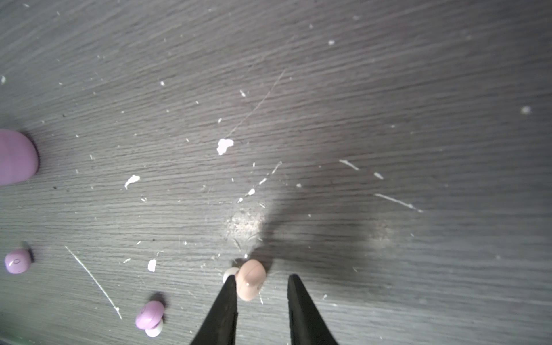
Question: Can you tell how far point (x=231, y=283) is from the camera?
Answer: 9 centimetres, roughly.

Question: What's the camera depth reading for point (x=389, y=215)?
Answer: I'd say 9 centimetres.

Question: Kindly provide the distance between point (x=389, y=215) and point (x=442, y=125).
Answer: About 4 centimetres, straight-line.

